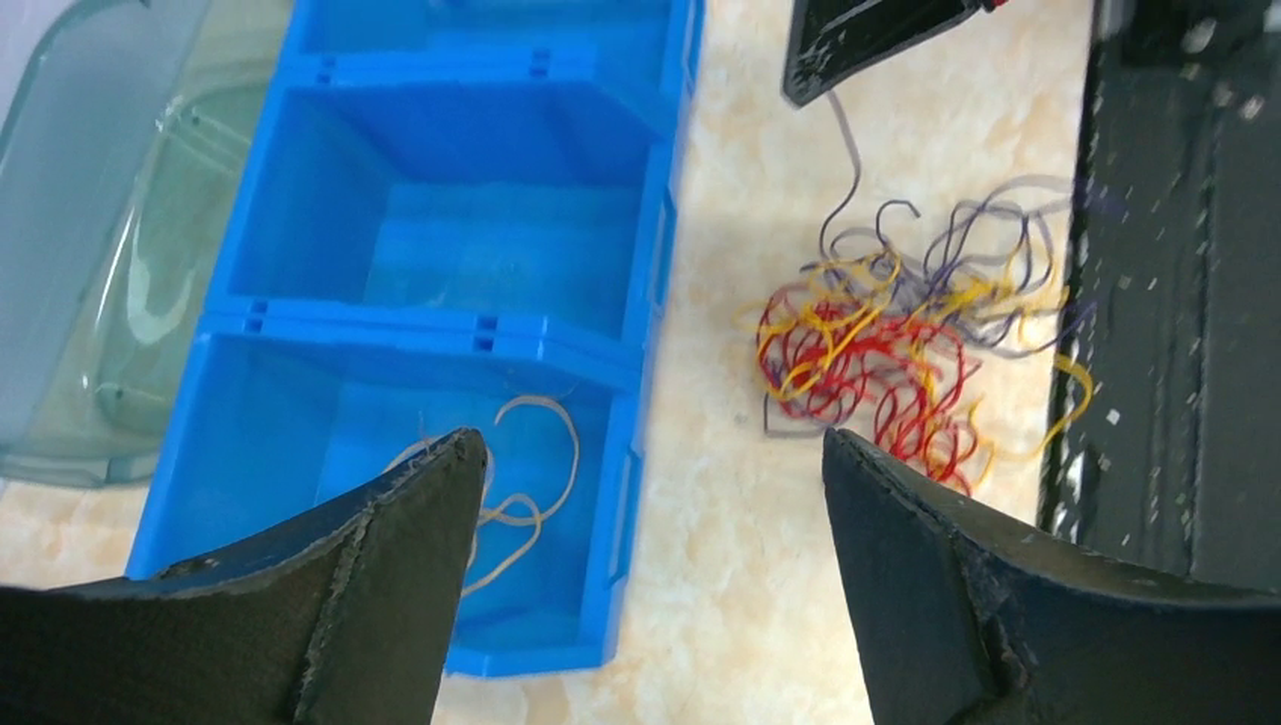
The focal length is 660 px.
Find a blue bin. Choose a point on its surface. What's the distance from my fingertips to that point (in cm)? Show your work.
Where the fingertips would meet: at (651, 447), depth ≈ 14.9 cm
Blue bin: at (441, 271), depth ≈ 45.8 cm
Forward = object depth - fingertip depth = 45.8 - 14.9 = 30.9 cm
Right of the fingertips ≈ -14.7 cm
Down from the fingertips ≈ -8.4 cm
Straight-line distance = √(forward² + right² + down²) = √(30.9² + (-14.7)² + (-8.4)²) = 35.2 cm
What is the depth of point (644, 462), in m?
0.399
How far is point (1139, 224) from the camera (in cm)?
37.0
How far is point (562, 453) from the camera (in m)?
0.407
